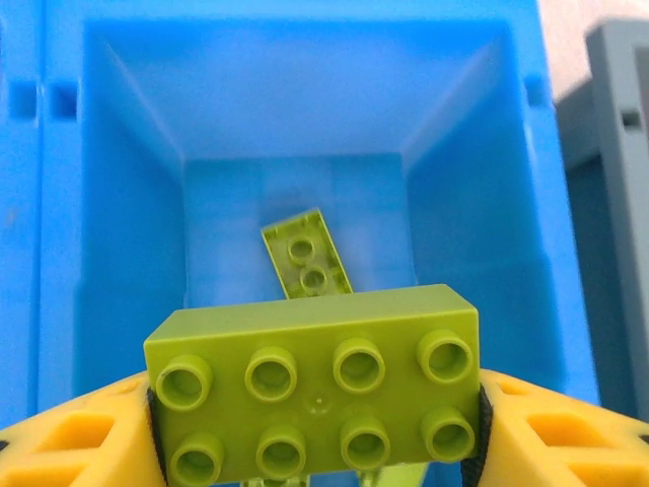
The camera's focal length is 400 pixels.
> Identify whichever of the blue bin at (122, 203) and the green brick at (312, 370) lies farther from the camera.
blue bin
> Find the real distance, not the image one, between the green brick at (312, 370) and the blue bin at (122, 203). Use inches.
3.7
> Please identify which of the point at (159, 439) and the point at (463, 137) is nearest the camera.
point at (159, 439)
